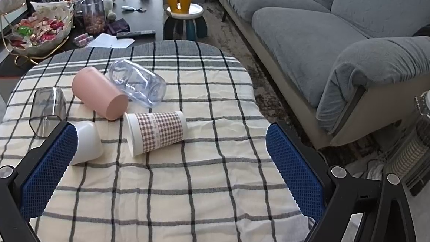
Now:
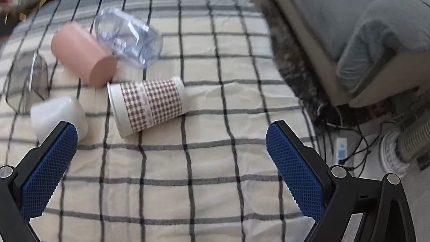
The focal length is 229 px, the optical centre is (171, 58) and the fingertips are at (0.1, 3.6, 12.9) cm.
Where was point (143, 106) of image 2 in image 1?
[153, 129]
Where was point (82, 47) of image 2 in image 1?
[100, 86]
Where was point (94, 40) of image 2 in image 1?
[110, 82]
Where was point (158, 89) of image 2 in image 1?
[164, 118]
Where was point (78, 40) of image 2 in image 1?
[96, 80]
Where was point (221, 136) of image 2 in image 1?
[214, 156]
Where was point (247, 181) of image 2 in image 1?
[237, 189]
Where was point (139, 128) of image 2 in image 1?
[148, 148]
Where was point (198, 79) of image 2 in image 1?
[193, 116]
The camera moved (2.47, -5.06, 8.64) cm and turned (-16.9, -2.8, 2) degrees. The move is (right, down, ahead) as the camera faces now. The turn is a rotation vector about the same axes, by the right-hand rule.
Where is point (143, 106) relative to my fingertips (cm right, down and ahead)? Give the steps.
In image 1: (153, 129)
Lens distortion: small
Corrected for the turn = (153, 129) rotated by (16.9, 2.8, -2) degrees = (166, 60)
Shift in y = 60 - 106 = -46 px
Pixels from centre = 60 - 58 = 2 px
Depth = (focal length * move down - pixels from centre * move ahead) / shift = (229 * (-5.06) - 2 * 8.64) / (-46) = (-1158.74 - 17.28) / (-46) = -1176.02 / (-46) = 25.6 cm
Right of the camera = (x - centre x) * depth / focal length = (143 - 171) * 25.6 / 229 = -3.1 cm
Down from the camera = (y - centre y) * depth / focal length = (106 - 58) * 25.6 / 229 = 5.4 cm
Offset = (right, down, depth) - fingertips = (-3.1, 5.4, 25.6) - (0.1, 3.6, 12.9) = (-3.2, 1.8, 12.7) cm
If I closed now, would that point be between the fingertips? no
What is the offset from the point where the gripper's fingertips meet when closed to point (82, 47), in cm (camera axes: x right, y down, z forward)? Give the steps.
In image 1: (100, 86)
Lens distortion: too large to triangulate
Depth: about 33.2 cm
Right of the camera: about -13.6 cm
Down from the camera: about -1.7 cm
Offset = (right, down, depth) - fingertips = (-13.6, -1.7, 33.2) - (0.1, 3.6, 12.9) = (-13.7, -5.3, 20.3) cm
If I closed now, would that point be between the fingertips? no
